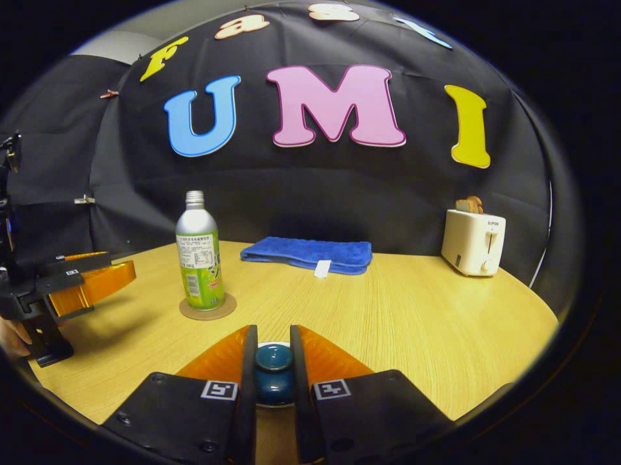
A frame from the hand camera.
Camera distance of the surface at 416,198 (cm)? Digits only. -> 55.9
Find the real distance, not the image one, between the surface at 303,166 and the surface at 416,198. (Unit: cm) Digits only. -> 35.5
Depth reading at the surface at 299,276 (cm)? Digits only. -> 46.2
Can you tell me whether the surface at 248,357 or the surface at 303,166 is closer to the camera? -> surface at 248,357
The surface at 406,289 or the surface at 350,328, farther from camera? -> surface at 406,289
